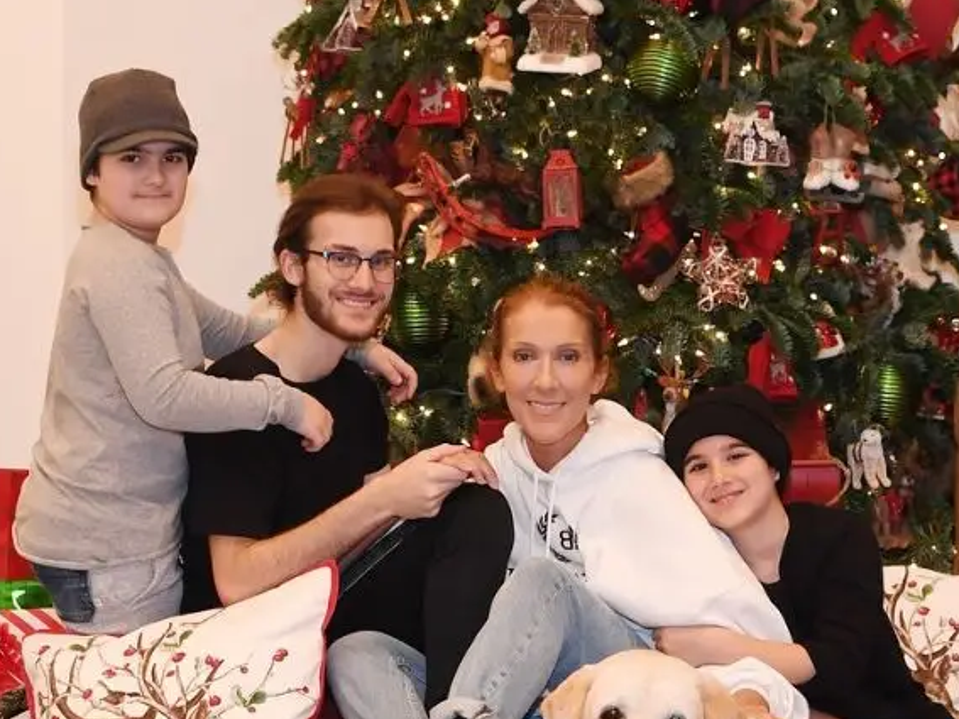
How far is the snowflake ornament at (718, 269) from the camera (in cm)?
499.2
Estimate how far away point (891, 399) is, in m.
5.29
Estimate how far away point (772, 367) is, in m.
5.06
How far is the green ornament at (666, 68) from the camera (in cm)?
492.2
